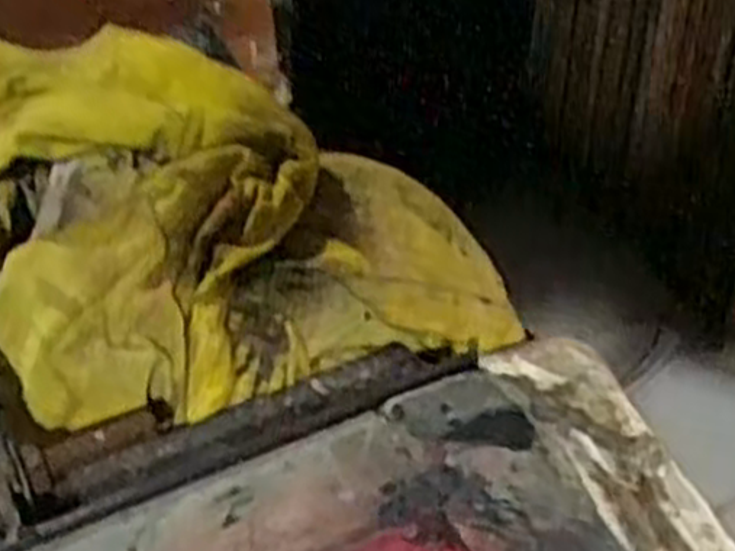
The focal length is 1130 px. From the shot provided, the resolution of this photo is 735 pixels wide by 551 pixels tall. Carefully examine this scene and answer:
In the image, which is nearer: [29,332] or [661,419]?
[29,332]

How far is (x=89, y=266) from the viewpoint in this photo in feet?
1.188

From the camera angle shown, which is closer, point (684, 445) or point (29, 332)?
point (29, 332)

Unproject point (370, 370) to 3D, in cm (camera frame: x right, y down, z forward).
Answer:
(0.1, 3.1, 37.3)

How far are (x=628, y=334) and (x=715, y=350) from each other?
0.115 m

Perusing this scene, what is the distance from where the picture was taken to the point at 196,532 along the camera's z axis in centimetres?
29.3

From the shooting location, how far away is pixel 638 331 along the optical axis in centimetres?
127.6

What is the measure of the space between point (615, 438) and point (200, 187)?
6.39 inches

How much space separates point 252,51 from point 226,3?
0.048m

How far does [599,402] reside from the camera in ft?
1.252

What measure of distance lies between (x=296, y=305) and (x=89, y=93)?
100 millimetres

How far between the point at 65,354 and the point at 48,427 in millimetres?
23

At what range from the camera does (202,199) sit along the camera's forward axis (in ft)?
1.262

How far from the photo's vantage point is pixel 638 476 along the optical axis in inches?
14.24

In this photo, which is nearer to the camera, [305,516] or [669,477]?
[305,516]

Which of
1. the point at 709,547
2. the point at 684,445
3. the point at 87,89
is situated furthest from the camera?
the point at 684,445

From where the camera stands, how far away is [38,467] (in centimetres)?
30.7

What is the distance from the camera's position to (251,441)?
350 mm

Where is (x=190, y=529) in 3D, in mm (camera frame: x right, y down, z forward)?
(-46, 66, 294)

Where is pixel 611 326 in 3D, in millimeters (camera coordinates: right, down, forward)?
(273, 58, 1270)

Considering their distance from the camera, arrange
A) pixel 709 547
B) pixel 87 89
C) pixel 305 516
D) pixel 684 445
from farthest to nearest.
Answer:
pixel 684 445
pixel 87 89
pixel 709 547
pixel 305 516

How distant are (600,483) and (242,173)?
15.8 centimetres

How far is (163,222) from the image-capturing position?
377mm
